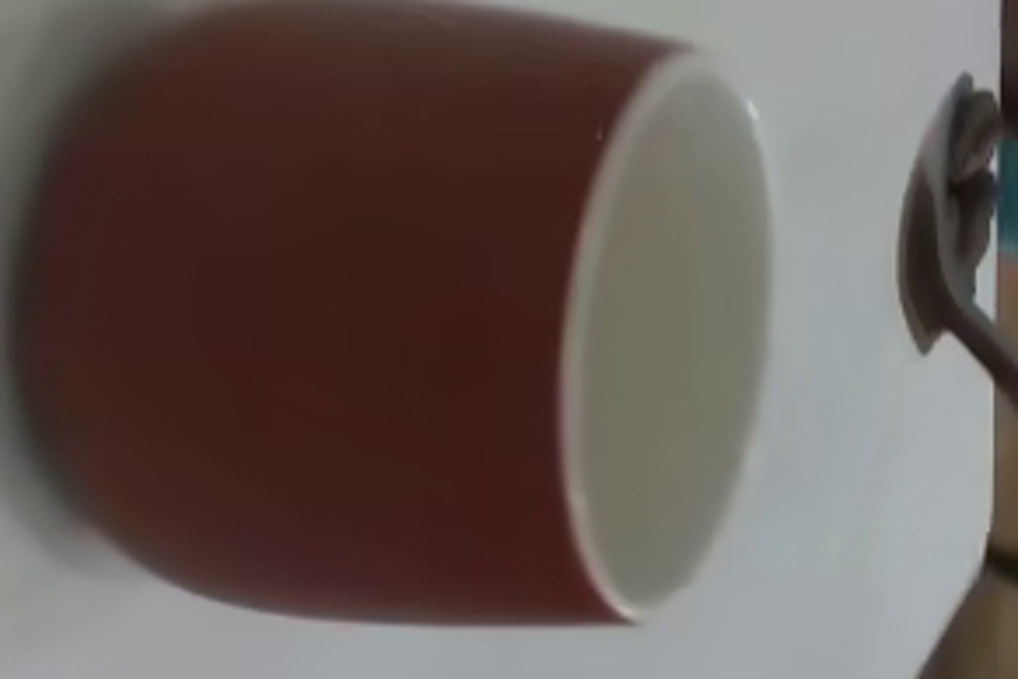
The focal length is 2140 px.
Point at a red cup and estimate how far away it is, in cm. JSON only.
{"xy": [355, 313], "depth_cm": 27.2}
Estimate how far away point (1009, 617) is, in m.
4.248
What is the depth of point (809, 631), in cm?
67.4
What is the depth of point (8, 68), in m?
0.301
